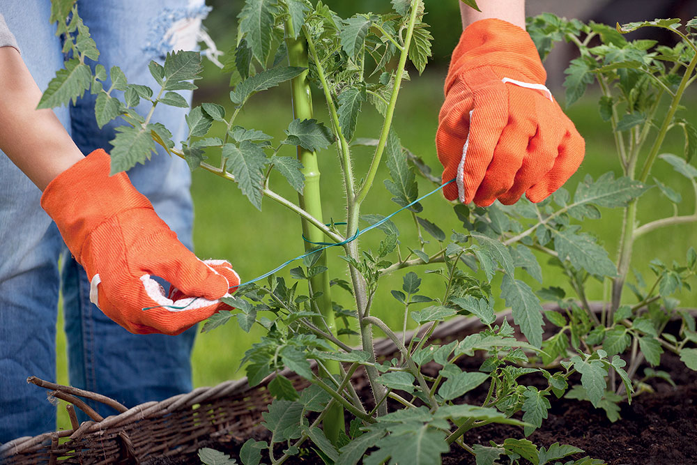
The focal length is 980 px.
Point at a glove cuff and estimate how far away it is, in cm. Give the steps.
Location: (88, 199)
Edge pixels: (56, 222), (125, 173)
Span in the image = √((125 - 56)² + (222 - 173)²) = 85 px
True span ≈ 7.8 cm
Depth = focal length · true span / span in the image = 980 · 7.8 / 85 = 89.9 cm
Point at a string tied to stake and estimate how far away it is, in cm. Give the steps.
Location: (322, 245)
Edge pixels: (144, 309), (454, 180)
Span in the image = √((454 - 144)² + (309 - 180)²) = 336 px
True span ≈ 31.0 cm
Depth = focal length · true span / span in the image = 980 · 31.0 / 336 = 90.4 cm
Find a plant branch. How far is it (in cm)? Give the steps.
Location: (334, 117)
Edge pixels: (307, 28), (353, 196)
Span in the image = √((353 - 307)² + (196 - 28)²) = 174 px
True span ≈ 15.8 cm
Depth = focal length · true span / span in the image = 980 · 15.8 / 174 = 89.0 cm
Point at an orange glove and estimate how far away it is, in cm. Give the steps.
Location: (132, 252)
Edge pixels: (58, 176), (198, 321)
Span in the image = √((198 - 58)² + (321 - 176)²) = 202 px
True span ≈ 18.5 cm
Depth = focal length · true span / span in the image = 980 · 18.5 / 202 = 89.8 cm
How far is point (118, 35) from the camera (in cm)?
114.1
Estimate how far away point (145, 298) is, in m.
0.87
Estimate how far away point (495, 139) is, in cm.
89.7
